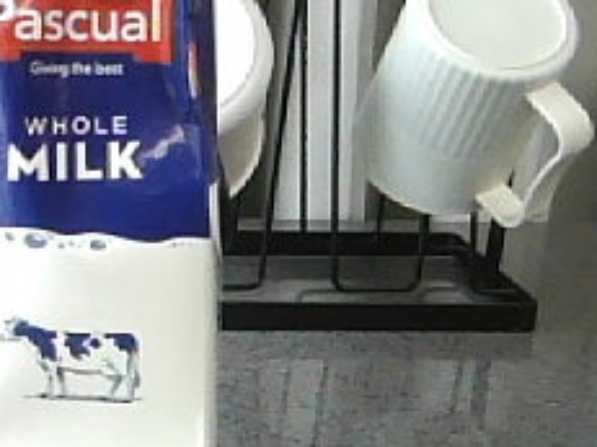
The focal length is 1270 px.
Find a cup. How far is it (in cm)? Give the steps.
Position in the image: (453, 104)
Edges: (386, 52), (589, 141)
Span in the image = √((589 − 386)² + (141 − 52)²) = 222 px
Actual span ≈ 9.5 cm
Depth = focal length × actual span / span in the image = 1270 × 9.5 / 222 = 54.3 cm
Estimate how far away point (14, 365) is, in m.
0.347
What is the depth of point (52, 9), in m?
0.322
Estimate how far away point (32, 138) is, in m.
0.325
